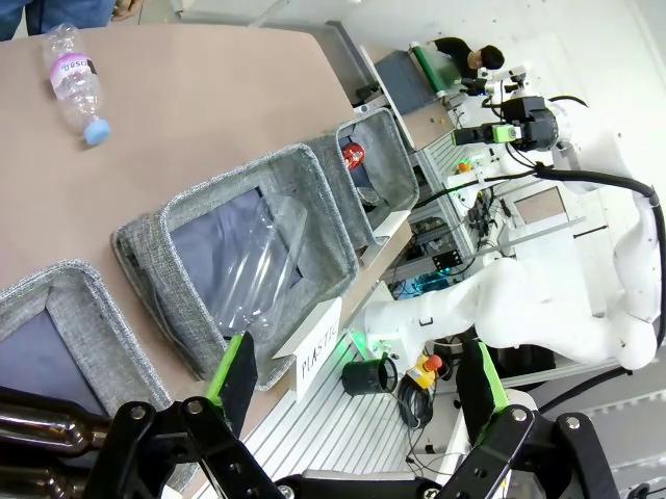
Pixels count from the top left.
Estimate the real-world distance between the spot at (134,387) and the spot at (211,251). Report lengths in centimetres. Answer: 21.2
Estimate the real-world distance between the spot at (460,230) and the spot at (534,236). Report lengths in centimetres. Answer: 70.9
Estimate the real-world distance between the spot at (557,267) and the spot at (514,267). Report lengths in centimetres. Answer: 173.3
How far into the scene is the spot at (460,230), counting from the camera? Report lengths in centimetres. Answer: 181.3
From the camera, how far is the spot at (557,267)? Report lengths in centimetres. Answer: 212.5
